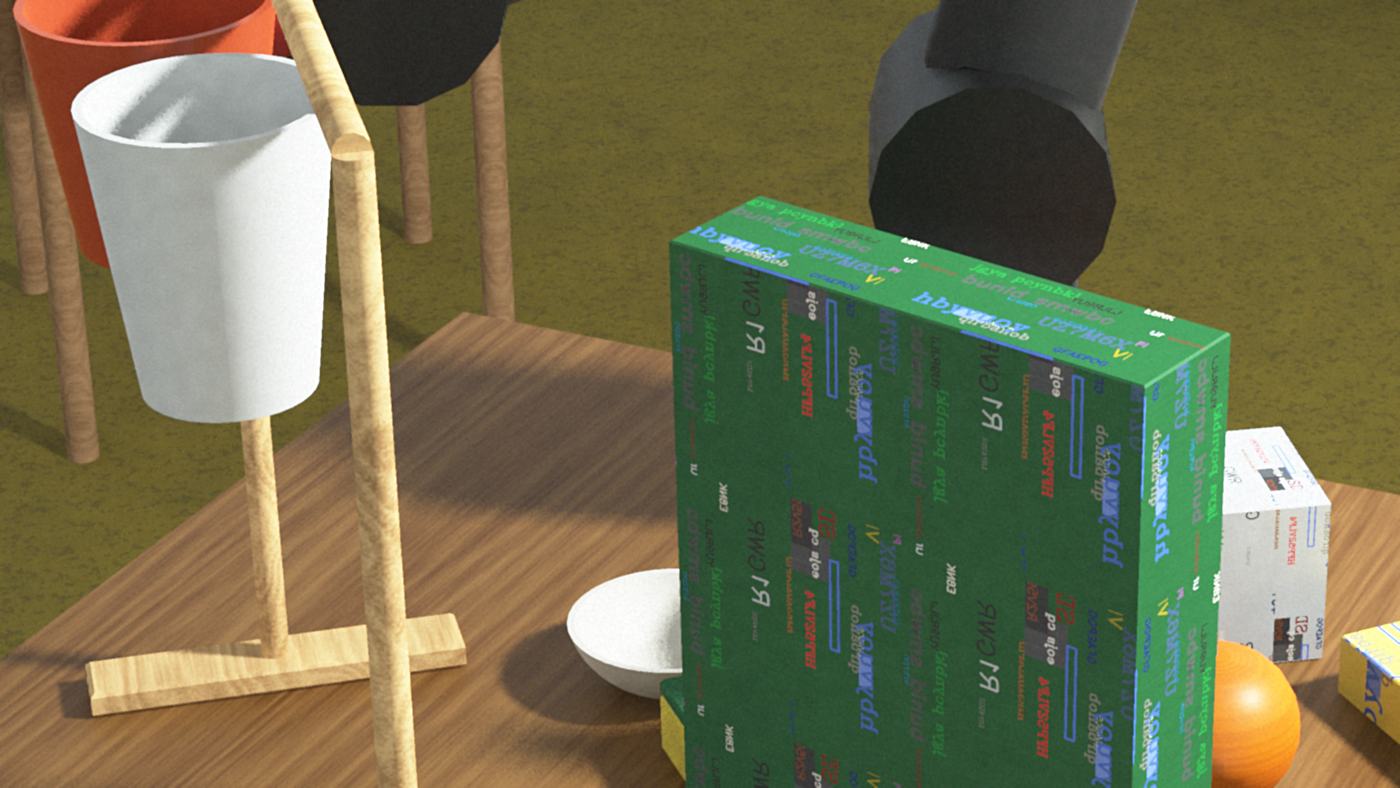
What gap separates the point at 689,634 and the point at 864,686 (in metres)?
0.082

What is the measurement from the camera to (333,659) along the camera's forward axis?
154.5 cm

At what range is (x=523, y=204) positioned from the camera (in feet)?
12.084

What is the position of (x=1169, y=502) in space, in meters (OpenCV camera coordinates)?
(0.156, 0.036, 1.203)

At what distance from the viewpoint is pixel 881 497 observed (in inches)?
49.76

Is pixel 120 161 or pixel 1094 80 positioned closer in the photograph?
pixel 120 161

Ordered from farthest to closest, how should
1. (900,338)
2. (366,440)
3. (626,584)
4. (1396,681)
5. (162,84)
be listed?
1. (626,584)
2. (1396,681)
3. (900,338)
4. (162,84)
5. (366,440)

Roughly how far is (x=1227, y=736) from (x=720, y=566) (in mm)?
223

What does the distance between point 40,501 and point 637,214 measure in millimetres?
785

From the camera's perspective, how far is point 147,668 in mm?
1542

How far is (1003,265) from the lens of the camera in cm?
156.8

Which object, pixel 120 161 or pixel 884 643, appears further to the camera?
pixel 884 643

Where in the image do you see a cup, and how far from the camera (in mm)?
(212, 228), 1085 mm

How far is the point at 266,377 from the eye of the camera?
111.8 centimetres

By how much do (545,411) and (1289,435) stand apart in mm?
1509

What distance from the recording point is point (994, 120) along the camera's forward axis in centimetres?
153.9

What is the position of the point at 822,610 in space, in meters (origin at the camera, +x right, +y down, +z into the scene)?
(0.044, 0.078, 1.303)

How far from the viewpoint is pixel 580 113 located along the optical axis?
12.818ft
